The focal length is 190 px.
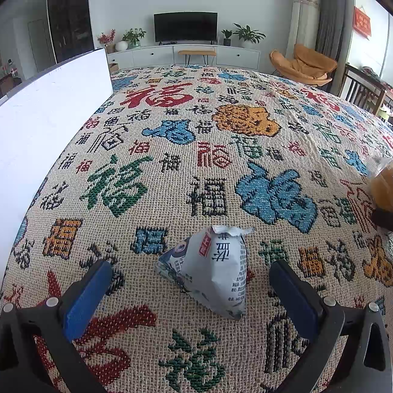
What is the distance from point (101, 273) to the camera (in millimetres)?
87

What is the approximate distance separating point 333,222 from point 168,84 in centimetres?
34.4

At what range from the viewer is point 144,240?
0.118m

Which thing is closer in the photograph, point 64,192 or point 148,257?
point 148,257

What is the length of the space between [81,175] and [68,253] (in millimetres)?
82

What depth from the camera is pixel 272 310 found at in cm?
9.1

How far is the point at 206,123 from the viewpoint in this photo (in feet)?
0.697

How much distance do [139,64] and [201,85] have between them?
2.578m

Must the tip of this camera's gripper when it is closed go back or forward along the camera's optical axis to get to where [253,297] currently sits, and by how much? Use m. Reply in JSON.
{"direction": "back", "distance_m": 0.031}

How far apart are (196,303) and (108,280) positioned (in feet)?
0.178

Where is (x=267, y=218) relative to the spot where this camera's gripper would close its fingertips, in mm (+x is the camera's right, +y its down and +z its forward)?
(58, -27, 4)

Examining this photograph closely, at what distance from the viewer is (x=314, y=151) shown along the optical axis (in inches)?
7.47

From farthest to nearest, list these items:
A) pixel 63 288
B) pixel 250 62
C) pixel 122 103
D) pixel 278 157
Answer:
1. pixel 250 62
2. pixel 122 103
3. pixel 278 157
4. pixel 63 288

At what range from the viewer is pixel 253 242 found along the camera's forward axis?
12.0 centimetres

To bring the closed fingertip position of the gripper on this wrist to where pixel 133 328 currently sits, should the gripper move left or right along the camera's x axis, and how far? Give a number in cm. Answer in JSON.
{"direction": "left", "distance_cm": 3.1}

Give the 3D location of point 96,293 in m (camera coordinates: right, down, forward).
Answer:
(-0.053, 0.051, 0.078)

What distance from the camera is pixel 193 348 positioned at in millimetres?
77

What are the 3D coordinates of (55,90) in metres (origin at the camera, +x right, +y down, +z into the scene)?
(-0.160, -0.127, 0.141)

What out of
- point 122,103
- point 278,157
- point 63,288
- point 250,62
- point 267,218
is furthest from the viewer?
point 250,62

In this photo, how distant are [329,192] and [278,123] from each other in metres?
0.124

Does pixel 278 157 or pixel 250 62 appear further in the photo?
pixel 250 62

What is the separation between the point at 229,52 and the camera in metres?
1.952

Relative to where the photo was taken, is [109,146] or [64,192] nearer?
[64,192]

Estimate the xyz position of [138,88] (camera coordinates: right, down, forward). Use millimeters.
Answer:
(-112, -217, 311)

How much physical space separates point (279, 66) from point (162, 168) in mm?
1956

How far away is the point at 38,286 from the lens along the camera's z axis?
88 millimetres

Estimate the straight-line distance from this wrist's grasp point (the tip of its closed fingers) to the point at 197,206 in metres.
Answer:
0.037
